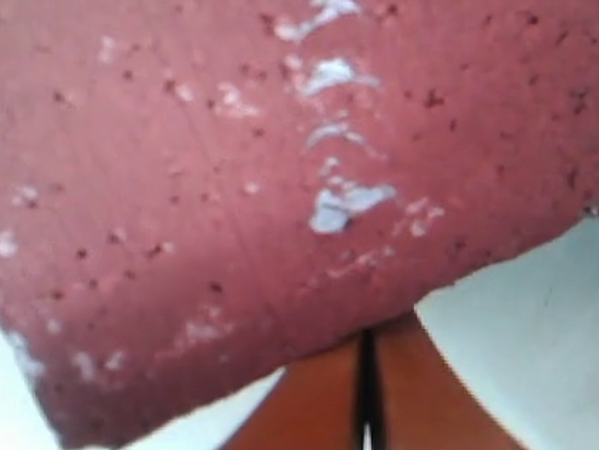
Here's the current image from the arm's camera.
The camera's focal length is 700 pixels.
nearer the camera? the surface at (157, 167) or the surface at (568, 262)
surface at (157, 167)

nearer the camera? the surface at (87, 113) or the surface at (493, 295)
surface at (87, 113)

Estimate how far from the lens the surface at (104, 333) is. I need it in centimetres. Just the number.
9.3

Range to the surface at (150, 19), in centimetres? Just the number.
8.1

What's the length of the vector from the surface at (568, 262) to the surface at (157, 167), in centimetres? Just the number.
10.6

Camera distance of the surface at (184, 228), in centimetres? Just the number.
9.0

